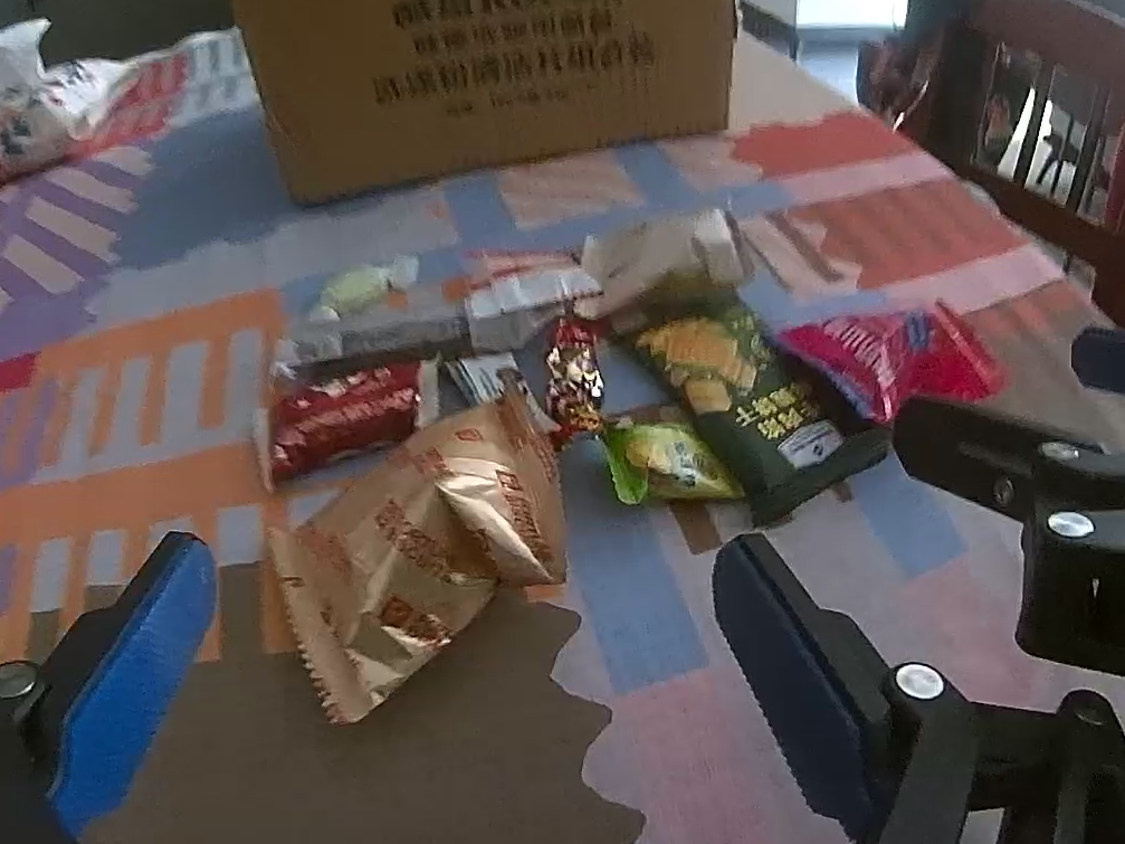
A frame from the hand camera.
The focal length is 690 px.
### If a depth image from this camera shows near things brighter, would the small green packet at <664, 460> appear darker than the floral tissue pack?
No

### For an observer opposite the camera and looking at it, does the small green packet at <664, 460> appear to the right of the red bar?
No

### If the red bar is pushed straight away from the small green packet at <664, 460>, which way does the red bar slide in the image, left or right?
Left

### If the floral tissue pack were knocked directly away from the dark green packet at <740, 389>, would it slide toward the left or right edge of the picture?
Left

